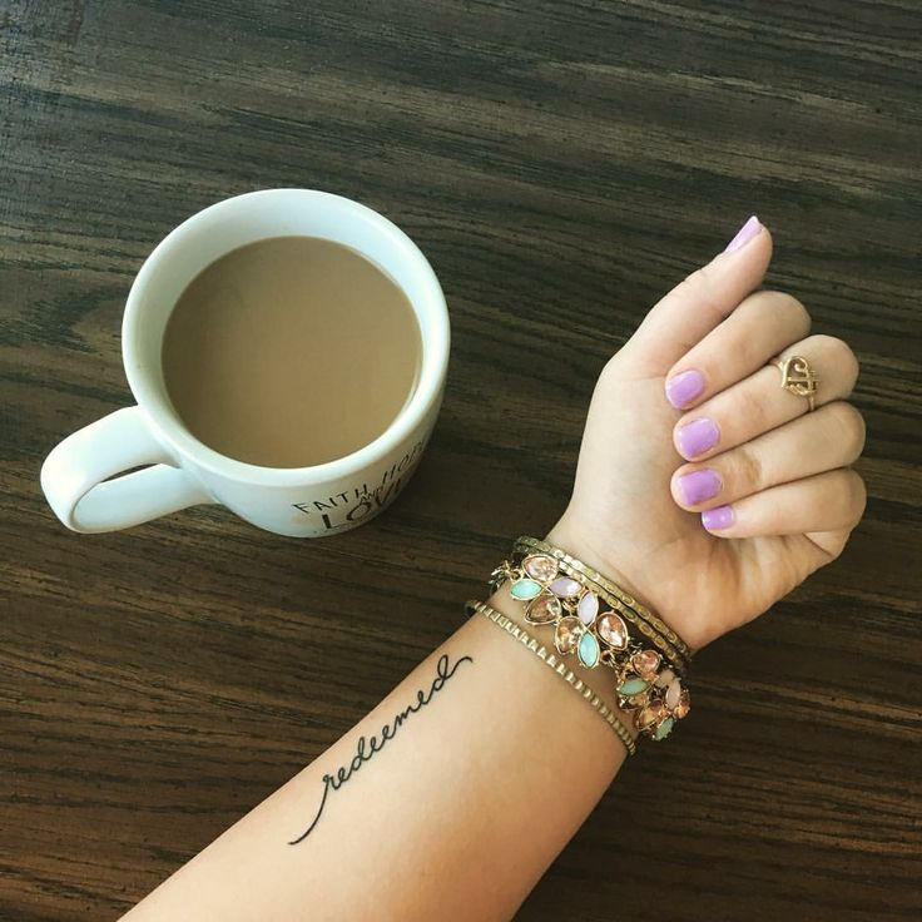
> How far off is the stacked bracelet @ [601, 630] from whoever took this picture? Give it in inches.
roughly 16.3 inches
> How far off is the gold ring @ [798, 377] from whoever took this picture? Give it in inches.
roughly 16.5 inches
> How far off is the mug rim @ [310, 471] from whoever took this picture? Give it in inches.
roughly 14.8 inches
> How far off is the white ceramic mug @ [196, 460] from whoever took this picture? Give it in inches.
roughly 14.8 inches
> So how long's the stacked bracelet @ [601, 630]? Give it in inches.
roughly 2.8 inches
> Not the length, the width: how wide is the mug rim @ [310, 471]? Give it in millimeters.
roughly 89 millimeters
